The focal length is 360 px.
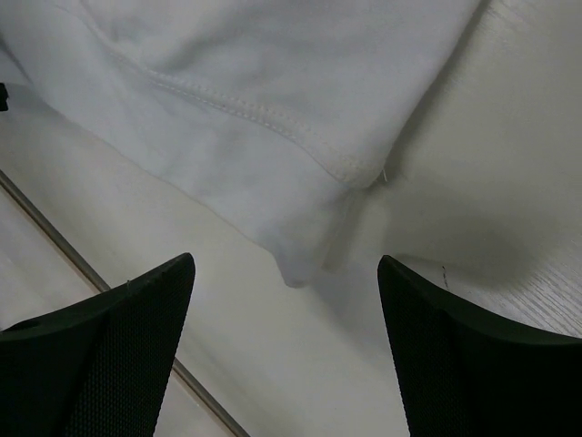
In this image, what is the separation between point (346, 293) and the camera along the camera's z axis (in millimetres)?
171

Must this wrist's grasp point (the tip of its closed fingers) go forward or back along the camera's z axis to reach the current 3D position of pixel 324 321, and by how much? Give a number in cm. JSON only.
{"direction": "forward", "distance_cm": 3.8}

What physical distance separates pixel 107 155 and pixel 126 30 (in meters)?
0.104

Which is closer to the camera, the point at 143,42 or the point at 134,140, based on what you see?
the point at 143,42

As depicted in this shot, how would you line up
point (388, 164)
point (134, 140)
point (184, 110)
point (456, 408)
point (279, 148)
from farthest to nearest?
point (134, 140), point (184, 110), point (279, 148), point (388, 164), point (456, 408)

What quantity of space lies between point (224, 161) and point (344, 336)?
108 mm

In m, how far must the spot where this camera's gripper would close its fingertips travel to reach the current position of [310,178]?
0.037

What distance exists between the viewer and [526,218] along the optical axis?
0.378 ft

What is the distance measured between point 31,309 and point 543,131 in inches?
25.27

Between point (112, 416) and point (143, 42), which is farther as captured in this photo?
point (143, 42)

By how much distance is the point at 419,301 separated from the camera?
9.8cm

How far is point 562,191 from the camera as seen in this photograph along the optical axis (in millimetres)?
107

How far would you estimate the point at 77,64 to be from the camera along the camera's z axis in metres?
0.209

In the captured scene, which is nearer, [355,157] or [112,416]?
[112,416]

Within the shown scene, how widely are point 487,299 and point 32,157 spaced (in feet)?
1.160

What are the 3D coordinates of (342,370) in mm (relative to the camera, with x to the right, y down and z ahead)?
(24, 86, 196)

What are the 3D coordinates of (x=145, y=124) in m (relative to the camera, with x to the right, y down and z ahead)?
(-0.085, -0.051, 0.198)

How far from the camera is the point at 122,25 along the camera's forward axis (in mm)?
153

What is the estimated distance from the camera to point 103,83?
0.667 ft

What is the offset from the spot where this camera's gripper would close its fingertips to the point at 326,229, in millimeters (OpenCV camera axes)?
(18, -13, 12)

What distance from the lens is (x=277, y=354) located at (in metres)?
0.223

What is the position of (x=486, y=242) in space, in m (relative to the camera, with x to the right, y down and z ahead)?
(0.066, 0.009, 0.125)

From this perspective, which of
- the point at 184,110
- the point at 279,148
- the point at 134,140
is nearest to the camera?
the point at 279,148

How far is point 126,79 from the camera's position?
0.191 metres

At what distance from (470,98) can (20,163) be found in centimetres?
37.4

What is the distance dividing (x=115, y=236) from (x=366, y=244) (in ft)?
0.694

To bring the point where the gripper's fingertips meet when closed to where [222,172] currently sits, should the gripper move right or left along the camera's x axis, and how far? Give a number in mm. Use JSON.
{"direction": "left", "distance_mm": 33}
